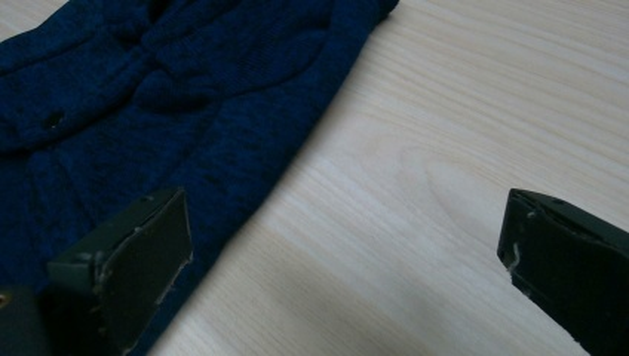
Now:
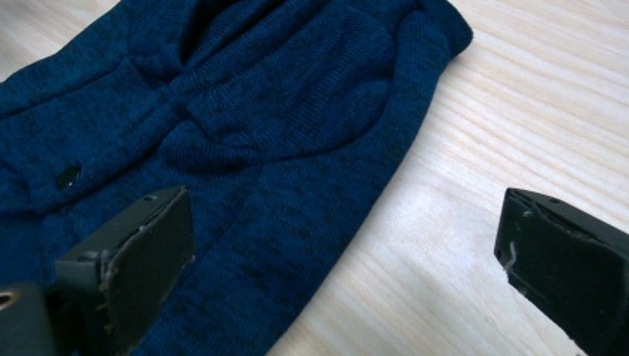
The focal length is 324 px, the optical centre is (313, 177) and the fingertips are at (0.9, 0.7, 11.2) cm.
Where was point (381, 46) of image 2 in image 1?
[319, 2]
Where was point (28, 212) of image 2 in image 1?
[18, 150]
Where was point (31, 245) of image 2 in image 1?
[21, 174]
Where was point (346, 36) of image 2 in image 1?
out of view
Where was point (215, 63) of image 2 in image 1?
[179, 18]
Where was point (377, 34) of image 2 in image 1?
out of view
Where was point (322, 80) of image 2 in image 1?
[270, 29]
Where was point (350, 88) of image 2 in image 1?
[294, 35]
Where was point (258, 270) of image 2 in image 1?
[219, 177]
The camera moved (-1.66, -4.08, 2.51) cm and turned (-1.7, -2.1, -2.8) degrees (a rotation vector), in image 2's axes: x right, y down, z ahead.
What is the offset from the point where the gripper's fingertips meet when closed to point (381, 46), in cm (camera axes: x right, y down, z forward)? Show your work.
Match in image 1: (319, 2)
Lens distortion: small
With the camera's turn undone = (319, 2) rotated by (1.7, 2.1, 2.8) degrees = (340, -10)
Disparity in y = -10 - 46 = -56 px
Pixels from centre = -10 - 177 = -187 px
Depth = (focal length * move down - pixels from centre * move ahead) / disparity = (324 * (-4.08) - (-187) * 2.51) / (-56) = (-1321.92 - (-469.37)) / (-56) = -852.55 / (-56) = 15.2 cm
Right of the camera = (x - centre x) * depth / focal length = (381 - 313) * 15.2 / 324 = 3.2 cm
Down from the camera = (y - centre y) * depth / focal length = (46 - 177) * 15.2 / 324 = -6.1 cm
From the fingertips = (right, down, depth) - fingertips = (3.2, -6.1, 15.2) - (0.9, 0.7, 11.2) = (2.3, -6.8, 4.0) cm
Is that point where the fingertips would close? no
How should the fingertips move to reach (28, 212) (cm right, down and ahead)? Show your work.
Match in image 1: (18, 150)
Lens distortion: small
With the camera's turn undone = (18, 150) rotated by (1.7, 2.1, 2.8) degrees = (40, 128)
Disparity in y = 128 - 212 = -84 px
Pixels from centre = 128 - 177 = -49 px
Depth = (focal length * move down - pixels from centre * move ahead) / disparity = (324 * (-4.08) - (-49) * 2.51) / (-84) = (-1321.92 - (-122.99)) / (-84) = -1198.93 / (-84) = 14.3 cm
Right of the camera = (x - centre x) * depth / focal length = (28 - 313) * 14.3 / 324 = -12.6 cm
Down from the camera = (y - centre y) * depth / focal length = (212 - 177) * 14.3 / 324 = 1.5 cm
From the fingertips = (right, down, depth) - fingertips = (-12.6, 1.5, 14.3) - (0.9, 0.7, 11.2) = (-13.5, 0.8, 3.1) cm
Is that point where the fingertips would close? no
